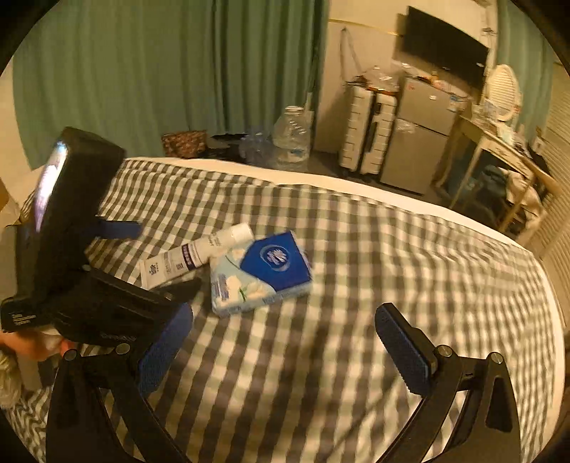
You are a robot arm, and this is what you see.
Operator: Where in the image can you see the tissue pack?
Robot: (262, 272)
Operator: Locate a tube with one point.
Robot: (200, 251)
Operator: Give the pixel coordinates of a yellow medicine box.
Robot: Not visible.
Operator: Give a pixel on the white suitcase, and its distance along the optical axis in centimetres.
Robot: (367, 133), 118.1 centimetres
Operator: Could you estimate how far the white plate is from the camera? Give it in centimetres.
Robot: Can't see any white plate.
